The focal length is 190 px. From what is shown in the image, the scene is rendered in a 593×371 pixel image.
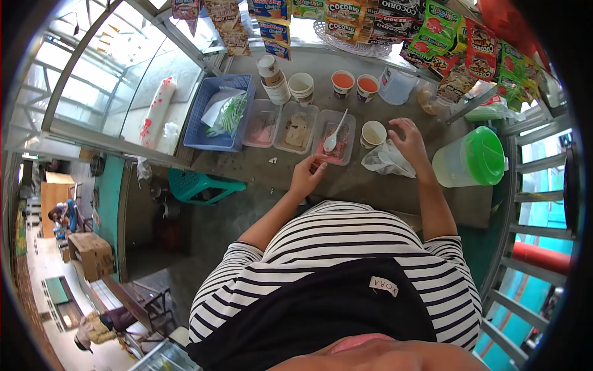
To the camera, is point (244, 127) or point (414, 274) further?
point (244, 127)

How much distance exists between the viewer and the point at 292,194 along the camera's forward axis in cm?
48.2

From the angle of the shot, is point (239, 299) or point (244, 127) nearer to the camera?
point (239, 299)

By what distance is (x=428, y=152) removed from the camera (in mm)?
578

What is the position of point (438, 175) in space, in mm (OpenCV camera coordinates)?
(522, -56, 512)

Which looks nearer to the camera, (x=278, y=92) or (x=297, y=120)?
(x=278, y=92)

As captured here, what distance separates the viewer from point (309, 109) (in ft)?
2.010

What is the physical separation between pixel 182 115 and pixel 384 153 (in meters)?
0.719

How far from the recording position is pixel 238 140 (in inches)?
23.61

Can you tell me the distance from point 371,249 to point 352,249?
26mm

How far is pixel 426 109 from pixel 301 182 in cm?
56.1

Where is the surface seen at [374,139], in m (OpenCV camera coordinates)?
(0.283, -0.171, 0.568)

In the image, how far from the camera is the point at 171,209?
1.651m

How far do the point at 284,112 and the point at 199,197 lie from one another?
45.02 inches

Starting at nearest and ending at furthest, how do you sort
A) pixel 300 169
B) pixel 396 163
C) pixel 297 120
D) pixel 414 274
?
1. pixel 414 274
2. pixel 300 169
3. pixel 396 163
4. pixel 297 120

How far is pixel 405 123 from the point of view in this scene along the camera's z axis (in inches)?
15.56

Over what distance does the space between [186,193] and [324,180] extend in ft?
3.101

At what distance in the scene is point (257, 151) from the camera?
0.630 metres

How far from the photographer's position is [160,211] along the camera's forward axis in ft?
5.211

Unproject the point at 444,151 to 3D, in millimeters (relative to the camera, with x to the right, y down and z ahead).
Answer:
(531, -134, 477)

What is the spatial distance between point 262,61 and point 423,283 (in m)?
0.586

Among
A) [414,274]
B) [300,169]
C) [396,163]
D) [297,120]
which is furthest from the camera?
[297,120]

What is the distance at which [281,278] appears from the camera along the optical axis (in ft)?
0.708
